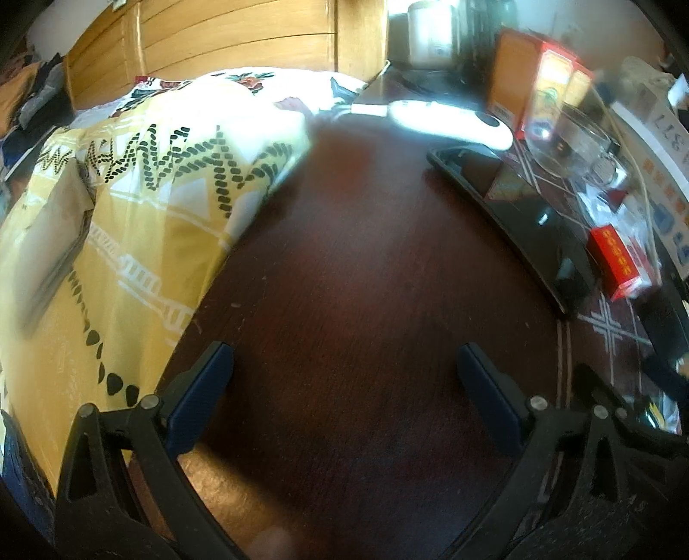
Comparing point [273, 463] and point [373, 302], the smaller distance from the camera belongs to point [273, 463].
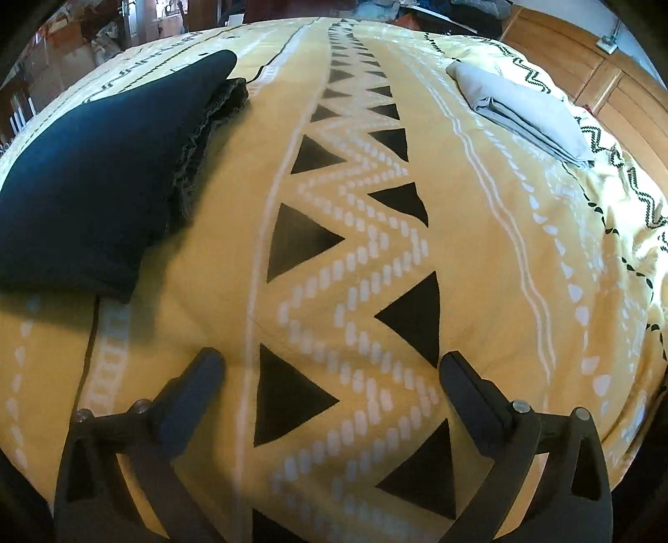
Comparing point [279, 196] and point [234, 425], the smaller distance from the camera belongs to point [234, 425].
